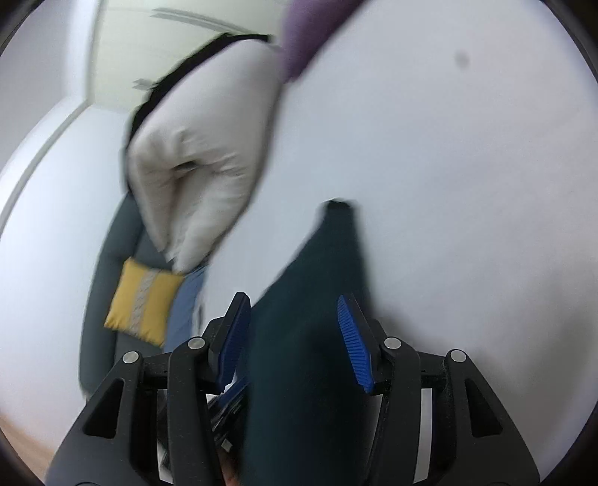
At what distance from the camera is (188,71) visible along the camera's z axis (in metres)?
0.609

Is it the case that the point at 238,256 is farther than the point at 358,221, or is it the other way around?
the point at 238,256

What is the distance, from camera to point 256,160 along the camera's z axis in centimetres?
53.8

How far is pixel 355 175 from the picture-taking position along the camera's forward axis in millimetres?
191

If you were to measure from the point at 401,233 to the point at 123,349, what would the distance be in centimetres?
169.6

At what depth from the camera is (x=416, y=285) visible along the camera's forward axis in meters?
0.115

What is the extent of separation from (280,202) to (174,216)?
543 millimetres

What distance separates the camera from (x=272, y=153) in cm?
45.7

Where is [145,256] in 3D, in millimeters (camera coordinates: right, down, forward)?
(-1037, 86, 1395)

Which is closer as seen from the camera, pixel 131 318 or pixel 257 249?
pixel 257 249

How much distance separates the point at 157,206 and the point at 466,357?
73.0 centimetres

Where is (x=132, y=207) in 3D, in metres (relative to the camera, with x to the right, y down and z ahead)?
(-1.248, -0.288, 1.473)

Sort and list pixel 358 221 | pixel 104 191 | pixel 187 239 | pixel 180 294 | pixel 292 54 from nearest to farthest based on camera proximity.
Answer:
pixel 358 221
pixel 292 54
pixel 187 239
pixel 180 294
pixel 104 191

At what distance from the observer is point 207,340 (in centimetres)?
7.9

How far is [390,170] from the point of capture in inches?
6.06

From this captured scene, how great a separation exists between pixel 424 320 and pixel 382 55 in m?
0.267

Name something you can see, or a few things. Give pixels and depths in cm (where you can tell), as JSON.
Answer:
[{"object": "yellow cushion", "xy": [144, 303], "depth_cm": 113.5}, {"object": "garment", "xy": [310, 336]}]

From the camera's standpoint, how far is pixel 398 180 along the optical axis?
5.72 inches
